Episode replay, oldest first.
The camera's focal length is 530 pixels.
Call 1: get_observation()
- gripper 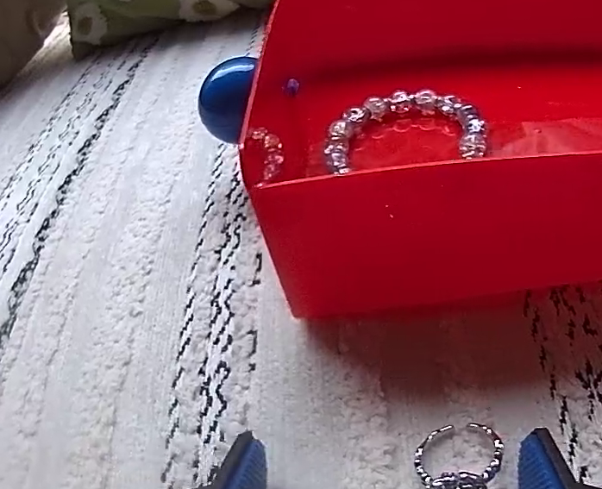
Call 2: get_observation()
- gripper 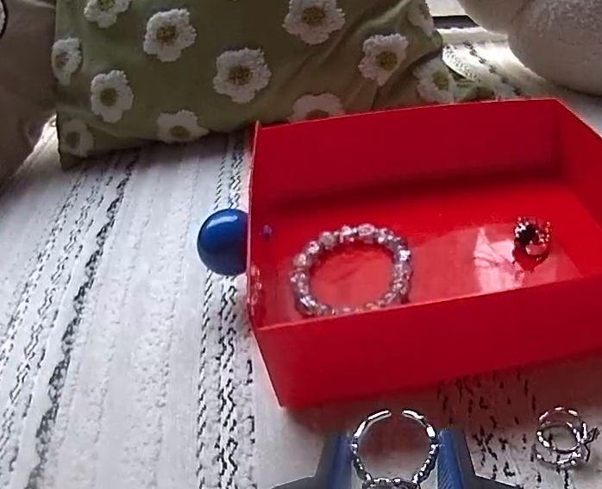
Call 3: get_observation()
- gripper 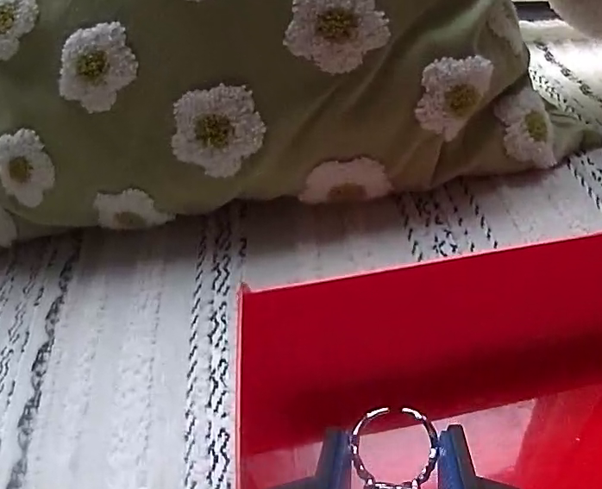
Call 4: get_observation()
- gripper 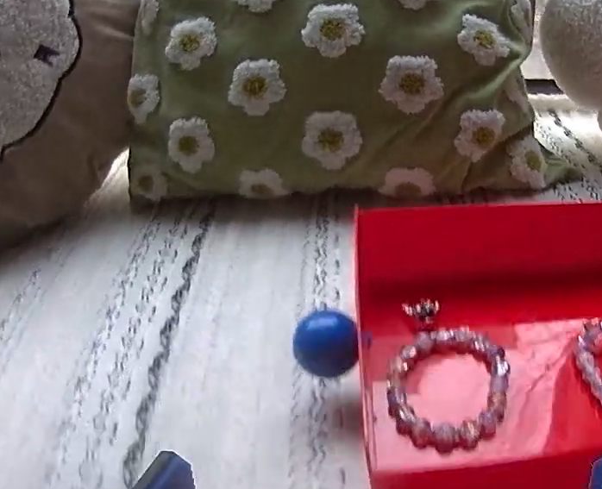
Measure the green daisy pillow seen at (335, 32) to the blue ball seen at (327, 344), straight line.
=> Approximately 10 in.
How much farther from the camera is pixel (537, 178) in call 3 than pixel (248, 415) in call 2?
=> 2 in.
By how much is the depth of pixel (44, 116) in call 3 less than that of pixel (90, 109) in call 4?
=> 8 in.
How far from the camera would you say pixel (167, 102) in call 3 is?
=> Approximately 10 in.
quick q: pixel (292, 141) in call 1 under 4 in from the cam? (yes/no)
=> No.
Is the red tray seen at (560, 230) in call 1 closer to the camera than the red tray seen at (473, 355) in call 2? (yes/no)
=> Yes.
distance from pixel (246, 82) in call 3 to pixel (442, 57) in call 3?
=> Approximately 4 in.
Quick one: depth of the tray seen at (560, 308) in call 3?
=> Approximately 7 in.
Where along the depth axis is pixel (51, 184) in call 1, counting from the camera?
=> Approximately 10 in.
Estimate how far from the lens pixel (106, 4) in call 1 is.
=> Approximately 15 in.
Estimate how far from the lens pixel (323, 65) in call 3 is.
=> Approximately 9 in.
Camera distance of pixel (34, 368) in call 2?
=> Approximately 11 in.
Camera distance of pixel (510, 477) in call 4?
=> Approximately 7 in.
